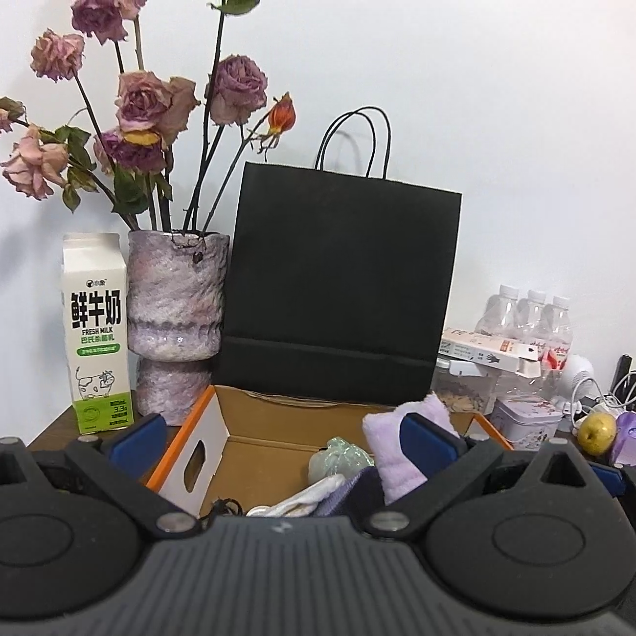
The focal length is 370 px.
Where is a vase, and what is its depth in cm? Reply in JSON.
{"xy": [175, 272], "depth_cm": 38.2}
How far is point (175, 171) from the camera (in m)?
0.478
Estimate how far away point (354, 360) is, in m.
0.415
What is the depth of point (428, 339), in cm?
40.2
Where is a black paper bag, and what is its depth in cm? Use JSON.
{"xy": [338, 279], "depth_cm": 39.9}
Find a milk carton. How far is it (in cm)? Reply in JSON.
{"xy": [94, 265], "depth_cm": 35.5}
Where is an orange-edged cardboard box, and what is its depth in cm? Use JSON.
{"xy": [246, 447], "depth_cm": 41.3}
